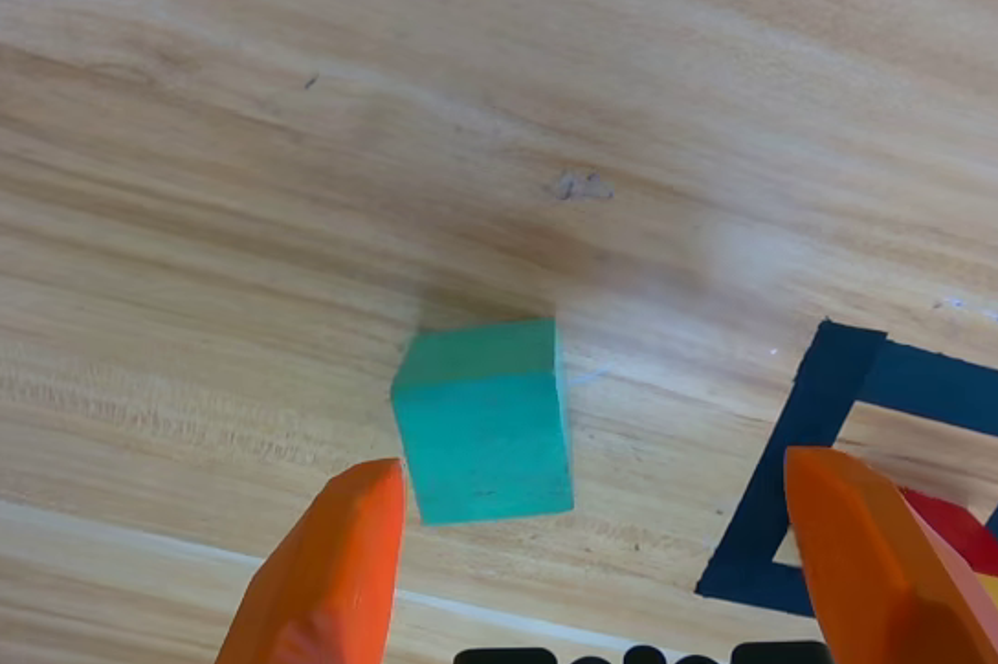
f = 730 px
The green cube at 483,422 — how wide is it in reality?
41 millimetres
Where along the depth axis is the green cube at 483,422, counting from the camera?
175 millimetres
i need the depth for the tape rectangle at 828,387
214 millimetres
how far away is the tape rectangle at 828,387 from the green cube at 483,422
107 millimetres
